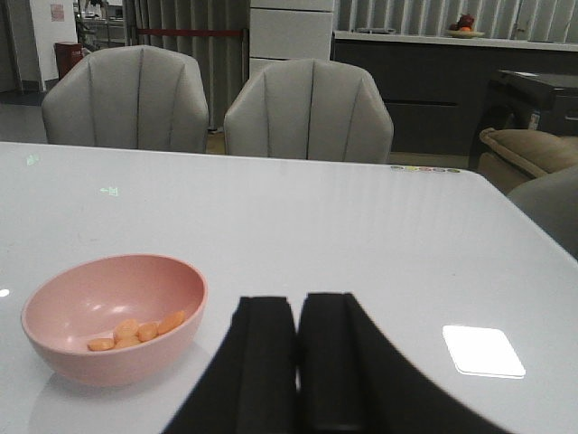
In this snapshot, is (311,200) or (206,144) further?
(206,144)

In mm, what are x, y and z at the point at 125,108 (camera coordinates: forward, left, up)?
(1337, 479, 294)

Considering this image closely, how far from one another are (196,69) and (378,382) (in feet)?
4.43

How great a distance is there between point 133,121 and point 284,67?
483 millimetres

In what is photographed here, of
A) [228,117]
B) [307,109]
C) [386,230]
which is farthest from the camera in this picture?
[307,109]

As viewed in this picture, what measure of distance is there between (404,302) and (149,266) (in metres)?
0.26

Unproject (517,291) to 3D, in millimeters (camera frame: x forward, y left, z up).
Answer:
(496, -255, -94)

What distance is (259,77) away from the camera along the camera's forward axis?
49.86 inches

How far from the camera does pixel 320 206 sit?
27.16 inches

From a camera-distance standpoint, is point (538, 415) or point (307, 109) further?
point (307, 109)

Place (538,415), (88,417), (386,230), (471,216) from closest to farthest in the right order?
(88,417), (538,415), (386,230), (471,216)

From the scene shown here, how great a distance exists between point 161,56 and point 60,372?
47.13 inches

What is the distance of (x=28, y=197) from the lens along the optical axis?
0.67 metres

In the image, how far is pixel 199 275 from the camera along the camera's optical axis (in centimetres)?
37.9

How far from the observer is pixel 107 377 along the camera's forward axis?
302 millimetres

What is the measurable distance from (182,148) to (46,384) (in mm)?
1013

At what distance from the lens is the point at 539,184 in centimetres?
72.6

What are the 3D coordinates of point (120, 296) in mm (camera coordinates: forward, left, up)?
(393, 146, -79)

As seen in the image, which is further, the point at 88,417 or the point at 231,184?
the point at 231,184

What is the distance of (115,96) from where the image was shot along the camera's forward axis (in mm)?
1323

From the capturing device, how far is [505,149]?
145.8 cm

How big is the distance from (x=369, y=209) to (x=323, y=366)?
0.62 metres

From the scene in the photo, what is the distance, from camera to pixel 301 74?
129.8 cm
